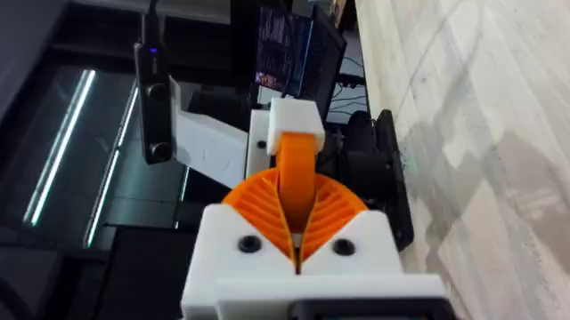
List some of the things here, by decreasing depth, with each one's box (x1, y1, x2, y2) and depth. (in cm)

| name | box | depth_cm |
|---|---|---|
| black monitor | [254, 6, 312, 97] | 116.7 |
| black monitor | [298, 6, 346, 123] | 97.1 |

